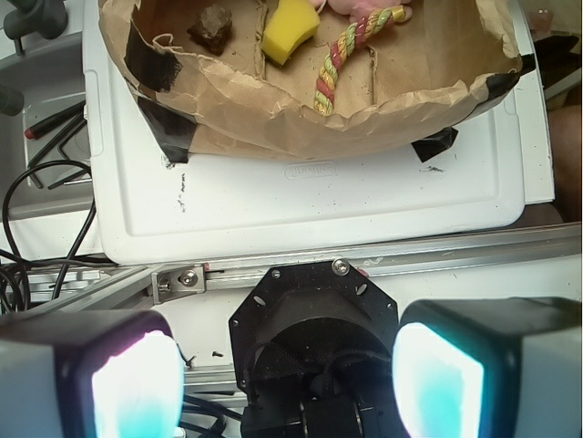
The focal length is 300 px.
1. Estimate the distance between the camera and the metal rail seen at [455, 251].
294 mm
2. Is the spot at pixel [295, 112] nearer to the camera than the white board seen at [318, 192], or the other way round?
The spot at pixel [295, 112]
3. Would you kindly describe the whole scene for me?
An open brown paper container with black tape on it sits on a white plastic surface and holds a few small colourful items. In front of it are a metal rail and a black mounting plate, with two glowing gripper fingers at the lower edges. Black cables and a grey tray with dark tools are on the left.
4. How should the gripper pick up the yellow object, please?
Reach in from above and close gently around its sides, keeping clear of the items beside it.
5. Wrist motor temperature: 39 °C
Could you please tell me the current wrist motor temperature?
39 °C
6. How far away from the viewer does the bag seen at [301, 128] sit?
165 mm
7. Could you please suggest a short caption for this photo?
Robot workspace with an open paper bag
